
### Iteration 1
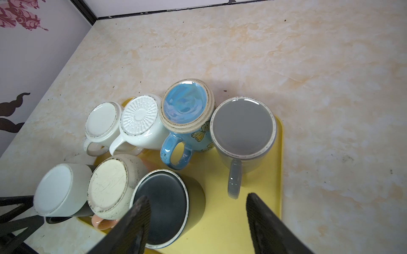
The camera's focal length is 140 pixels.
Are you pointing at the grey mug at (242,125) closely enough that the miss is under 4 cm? No

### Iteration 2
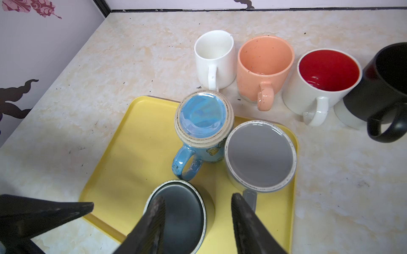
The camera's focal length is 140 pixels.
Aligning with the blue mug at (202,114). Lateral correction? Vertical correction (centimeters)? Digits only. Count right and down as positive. [0.9, -0.6]
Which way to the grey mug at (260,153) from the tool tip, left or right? right
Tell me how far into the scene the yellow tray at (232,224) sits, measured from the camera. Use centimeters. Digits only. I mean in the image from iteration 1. 22.5
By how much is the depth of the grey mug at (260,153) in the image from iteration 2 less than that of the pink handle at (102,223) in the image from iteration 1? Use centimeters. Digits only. 7.3
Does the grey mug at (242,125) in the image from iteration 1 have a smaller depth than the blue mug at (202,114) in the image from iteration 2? Yes
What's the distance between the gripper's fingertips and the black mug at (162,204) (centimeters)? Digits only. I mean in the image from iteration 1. 10.2
